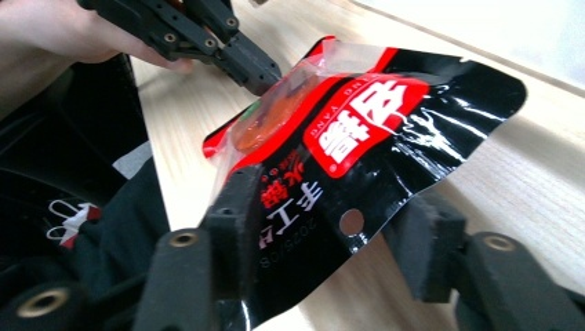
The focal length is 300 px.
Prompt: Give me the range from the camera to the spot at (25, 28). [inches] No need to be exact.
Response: 8in

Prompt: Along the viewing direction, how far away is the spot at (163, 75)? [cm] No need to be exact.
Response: 32cm

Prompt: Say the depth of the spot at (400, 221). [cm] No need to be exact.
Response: 8cm

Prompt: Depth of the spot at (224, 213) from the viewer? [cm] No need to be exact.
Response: 7cm

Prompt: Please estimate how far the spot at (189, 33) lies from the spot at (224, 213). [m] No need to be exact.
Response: 0.14m

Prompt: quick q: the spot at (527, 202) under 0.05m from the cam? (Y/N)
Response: N

